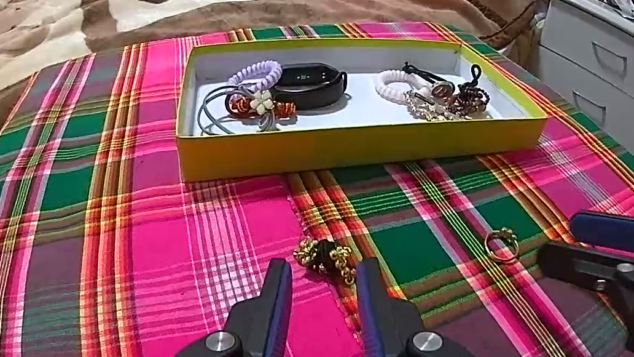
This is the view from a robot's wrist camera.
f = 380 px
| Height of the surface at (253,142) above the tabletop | 1 in. |
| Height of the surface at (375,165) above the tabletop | 0 in. |
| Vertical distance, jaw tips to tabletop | 2 in. |
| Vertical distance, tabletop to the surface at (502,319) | 0 in. |
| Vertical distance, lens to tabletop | 6 in. |
